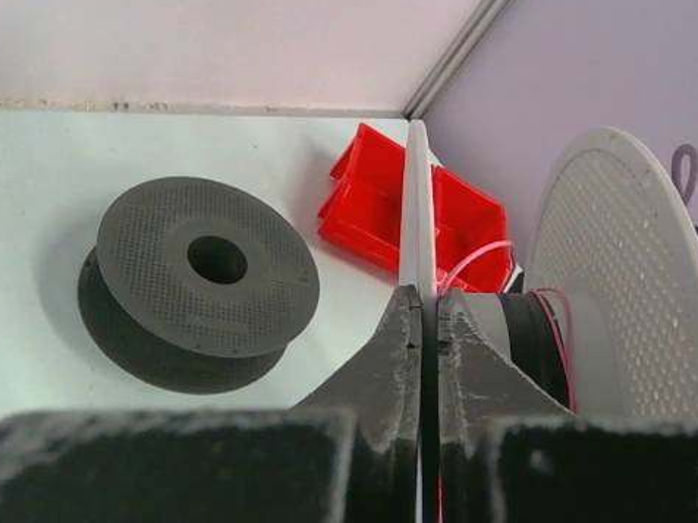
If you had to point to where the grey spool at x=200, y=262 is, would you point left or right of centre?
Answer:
left
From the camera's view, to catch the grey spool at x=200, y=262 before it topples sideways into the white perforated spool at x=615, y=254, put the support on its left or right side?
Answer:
right
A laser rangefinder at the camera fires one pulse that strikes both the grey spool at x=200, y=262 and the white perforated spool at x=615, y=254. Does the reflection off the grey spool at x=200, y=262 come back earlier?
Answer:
no
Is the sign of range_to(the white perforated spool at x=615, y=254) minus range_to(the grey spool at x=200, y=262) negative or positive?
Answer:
negative
